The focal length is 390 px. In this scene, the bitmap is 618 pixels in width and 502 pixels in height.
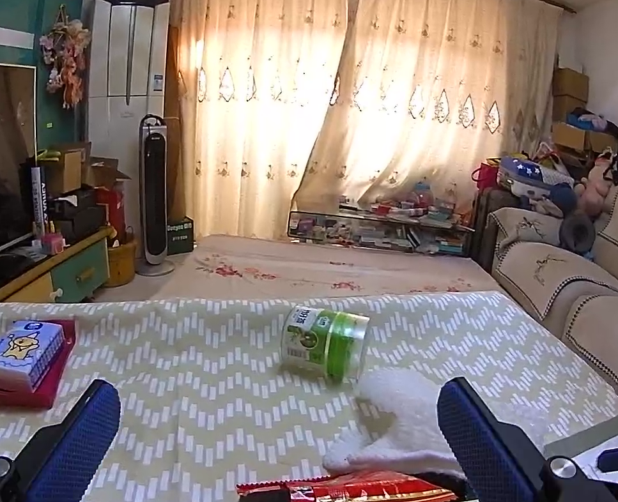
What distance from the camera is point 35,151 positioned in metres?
1.515

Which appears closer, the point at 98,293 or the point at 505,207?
the point at 98,293

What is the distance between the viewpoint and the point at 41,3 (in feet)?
4.901

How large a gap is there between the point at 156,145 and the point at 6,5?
49.41 inches

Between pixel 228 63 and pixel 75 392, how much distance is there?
270.1 centimetres

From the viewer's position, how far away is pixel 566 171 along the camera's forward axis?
2318 mm

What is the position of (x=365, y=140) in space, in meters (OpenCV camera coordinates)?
(0.408, -0.791, 2.719)

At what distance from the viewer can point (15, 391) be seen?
0.221 metres

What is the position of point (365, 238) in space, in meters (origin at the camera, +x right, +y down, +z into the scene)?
(0.372, -0.083, 2.560)

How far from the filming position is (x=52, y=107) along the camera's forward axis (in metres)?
1.804

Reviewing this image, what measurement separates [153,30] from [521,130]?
2682 mm

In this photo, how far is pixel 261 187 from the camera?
278.1 cm

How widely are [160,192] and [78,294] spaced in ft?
2.747

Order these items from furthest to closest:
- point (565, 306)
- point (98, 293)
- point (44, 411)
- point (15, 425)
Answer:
point (98, 293) > point (565, 306) > point (44, 411) > point (15, 425)

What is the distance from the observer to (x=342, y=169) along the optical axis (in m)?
2.788

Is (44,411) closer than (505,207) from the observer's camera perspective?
Yes

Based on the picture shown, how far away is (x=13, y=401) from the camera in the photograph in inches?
8.59

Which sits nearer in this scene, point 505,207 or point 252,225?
point 505,207

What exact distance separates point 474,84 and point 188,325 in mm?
2875

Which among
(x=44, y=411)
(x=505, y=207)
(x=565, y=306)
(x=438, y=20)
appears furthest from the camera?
(x=438, y=20)

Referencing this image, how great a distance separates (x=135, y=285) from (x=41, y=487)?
7.159 feet

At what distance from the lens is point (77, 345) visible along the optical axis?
12.10 inches

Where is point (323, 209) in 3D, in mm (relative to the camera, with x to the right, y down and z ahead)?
(101, -292, 2779)
